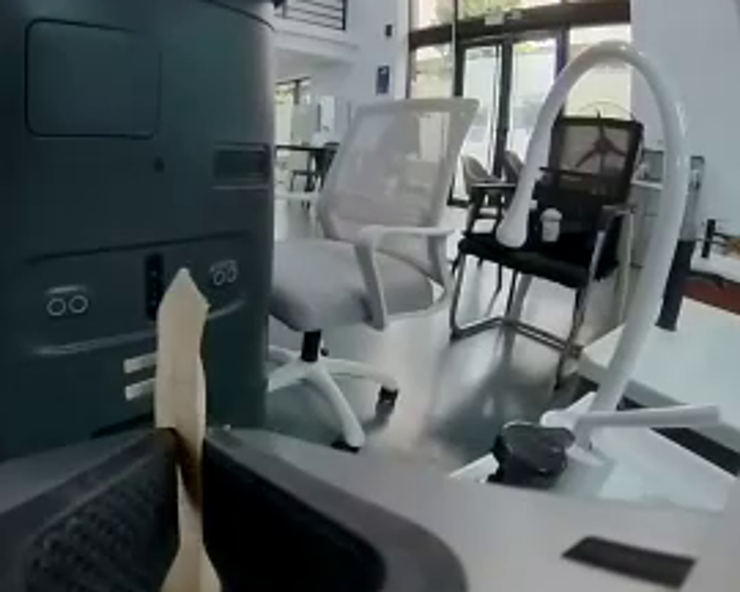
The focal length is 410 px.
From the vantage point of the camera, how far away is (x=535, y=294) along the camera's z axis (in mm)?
2749

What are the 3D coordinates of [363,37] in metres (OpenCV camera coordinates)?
(0.144, -3.819, 5.678)

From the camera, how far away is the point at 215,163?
47.8cm

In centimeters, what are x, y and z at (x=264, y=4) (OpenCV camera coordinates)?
(-11.9, -41.3, 49.0)

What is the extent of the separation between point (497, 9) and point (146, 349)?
5.890 meters

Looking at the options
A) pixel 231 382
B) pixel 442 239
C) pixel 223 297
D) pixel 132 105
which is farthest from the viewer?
pixel 442 239

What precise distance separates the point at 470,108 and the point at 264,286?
0.685 m

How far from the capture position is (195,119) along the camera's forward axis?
0.431m

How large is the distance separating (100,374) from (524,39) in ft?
18.757

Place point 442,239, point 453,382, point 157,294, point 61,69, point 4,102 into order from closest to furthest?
point 4,102, point 61,69, point 157,294, point 442,239, point 453,382

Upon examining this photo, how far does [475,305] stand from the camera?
2358mm

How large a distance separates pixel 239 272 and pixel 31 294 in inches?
11.86

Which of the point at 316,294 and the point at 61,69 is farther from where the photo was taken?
the point at 316,294

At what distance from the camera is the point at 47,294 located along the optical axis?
0.339 m

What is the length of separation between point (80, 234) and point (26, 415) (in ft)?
0.747

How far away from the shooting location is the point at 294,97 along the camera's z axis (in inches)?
239.40

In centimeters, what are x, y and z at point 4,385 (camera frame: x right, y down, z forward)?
(-37.5, 11.7, 32.7)

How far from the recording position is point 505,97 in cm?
499.8

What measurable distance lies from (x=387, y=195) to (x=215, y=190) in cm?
67.5

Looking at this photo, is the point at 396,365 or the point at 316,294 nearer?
the point at 316,294

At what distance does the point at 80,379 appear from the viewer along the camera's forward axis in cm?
40.0

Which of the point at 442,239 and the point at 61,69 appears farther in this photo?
the point at 442,239

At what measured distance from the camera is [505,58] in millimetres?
4879
